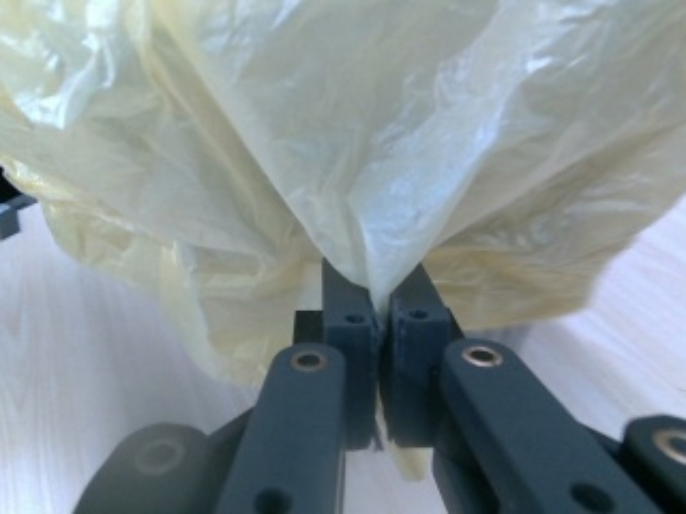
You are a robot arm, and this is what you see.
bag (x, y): [354, 129]
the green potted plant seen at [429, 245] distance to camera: no green potted plant in view
